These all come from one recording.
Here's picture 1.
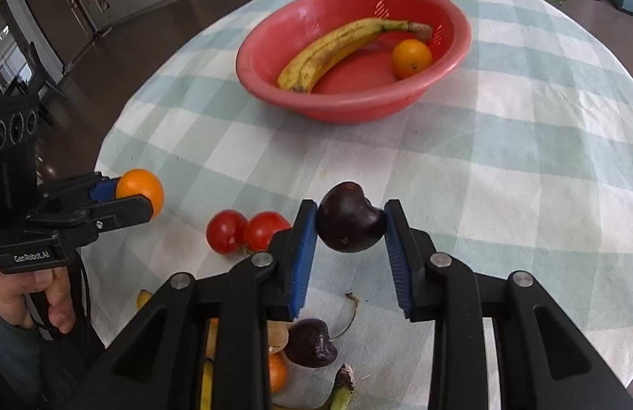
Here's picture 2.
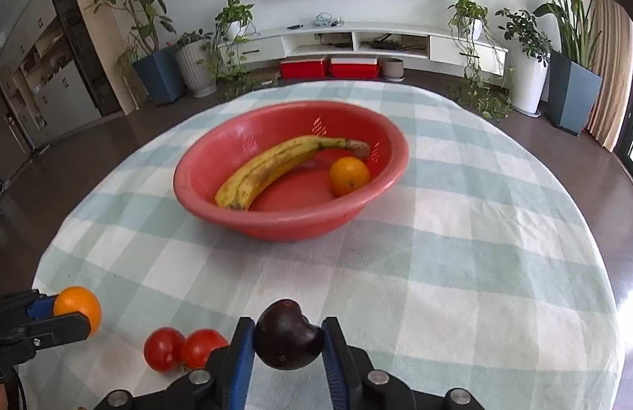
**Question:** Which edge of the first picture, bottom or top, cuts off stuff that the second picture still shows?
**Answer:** top

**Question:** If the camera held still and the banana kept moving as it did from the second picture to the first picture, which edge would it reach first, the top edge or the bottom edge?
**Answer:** the top edge

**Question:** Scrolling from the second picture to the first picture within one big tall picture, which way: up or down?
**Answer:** down

